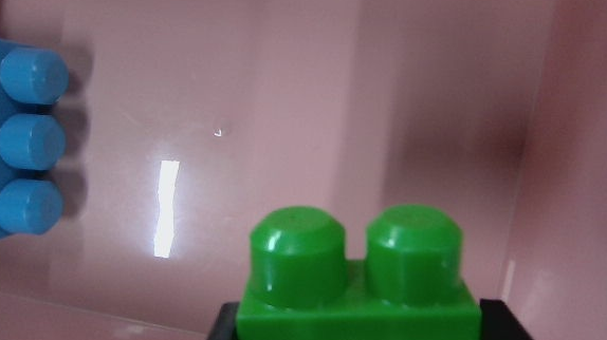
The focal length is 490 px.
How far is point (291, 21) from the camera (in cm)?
24.9
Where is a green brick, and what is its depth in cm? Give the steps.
Pixel: (384, 324)
Endpoints: (242, 301), (474, 301)
Apparent size = 474 - 242 = 232 px
Real size ≈ 6.5 cm
Distance = focal length × real size / apparent size = 490 × 6.5 / 232 = 13.7 cm
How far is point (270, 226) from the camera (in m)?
0.139
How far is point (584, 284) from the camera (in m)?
0.189
